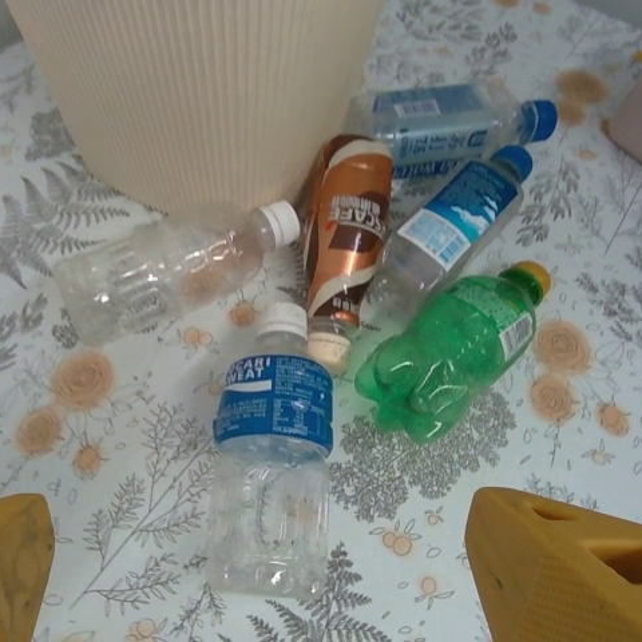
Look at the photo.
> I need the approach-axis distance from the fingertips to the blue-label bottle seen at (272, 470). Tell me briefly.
164 mm along the approach axis.
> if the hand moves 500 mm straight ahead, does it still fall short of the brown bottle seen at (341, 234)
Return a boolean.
false
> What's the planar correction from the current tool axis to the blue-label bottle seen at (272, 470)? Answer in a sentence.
The gripper should go 10 mm right and 132 mm down.
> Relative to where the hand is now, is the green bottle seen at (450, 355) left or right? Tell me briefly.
My answer: right.
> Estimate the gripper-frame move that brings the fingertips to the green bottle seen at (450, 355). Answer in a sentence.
In the end effector's own frame, reaching the green bottle seen at (450, 355) takes a move of 106 mm right, 68 mm down and 184 mm forward.
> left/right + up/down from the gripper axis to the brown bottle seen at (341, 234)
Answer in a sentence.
The alignment correction needed for the brown bottle seen at (341, 234) in the gripper's own frame is 55 mm right and 24 mm down.
